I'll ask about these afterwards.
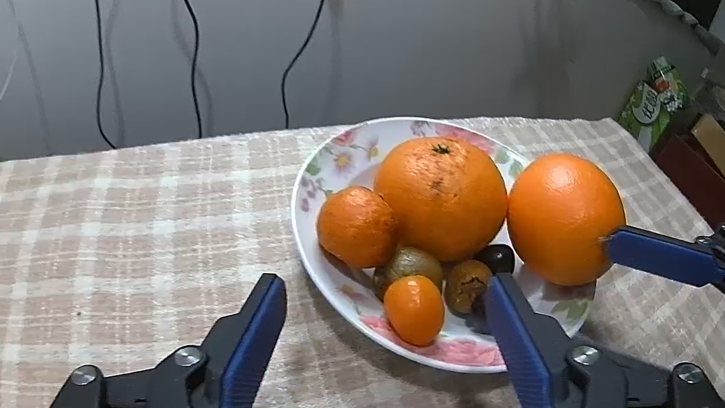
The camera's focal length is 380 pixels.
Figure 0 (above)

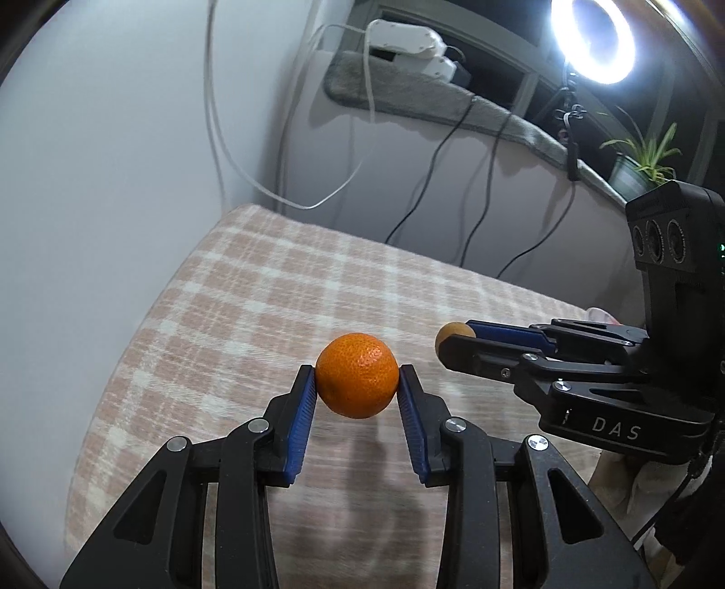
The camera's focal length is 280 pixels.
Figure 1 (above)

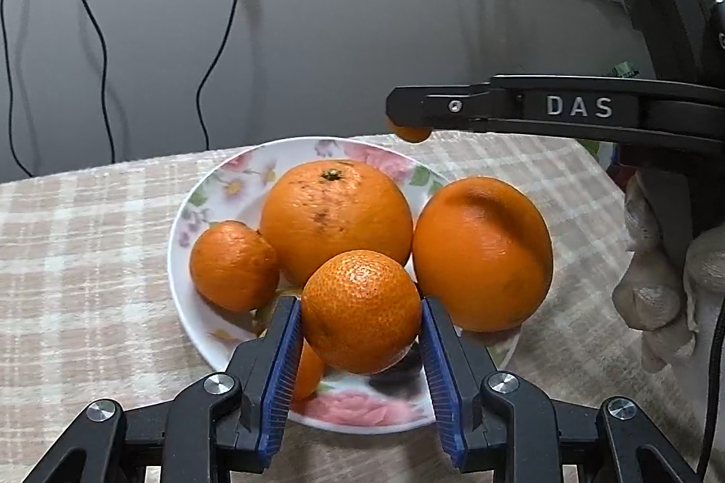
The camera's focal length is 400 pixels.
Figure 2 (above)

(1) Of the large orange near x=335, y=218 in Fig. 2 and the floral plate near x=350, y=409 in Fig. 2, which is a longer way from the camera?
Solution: The large orange is further away.
